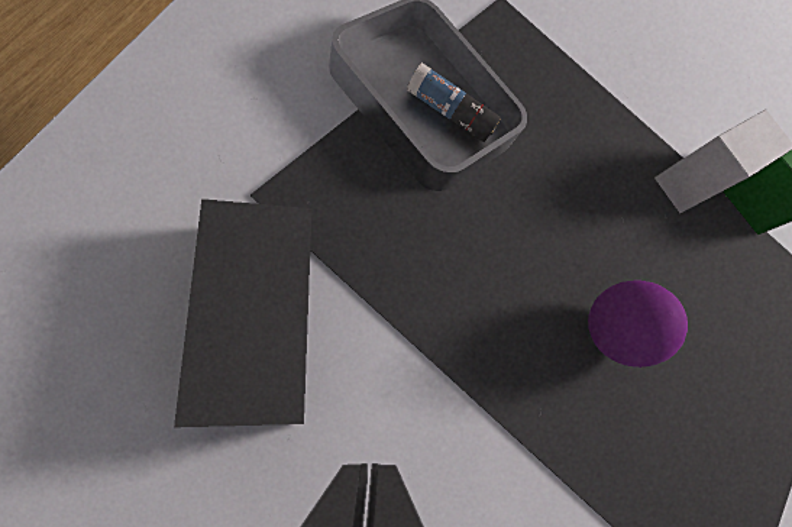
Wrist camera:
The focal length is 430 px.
For a straight-on approach to the tray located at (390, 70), shift the end effector 0.005 m to the right and 0.185 m up.
The vertical component of the battery's offset from the gripper axis, in the wrist image, is 0.155 m up.
Counting only the direction the gripper points, the block located at (788, 187) is ahead of the jaw tips by 0.229 m.
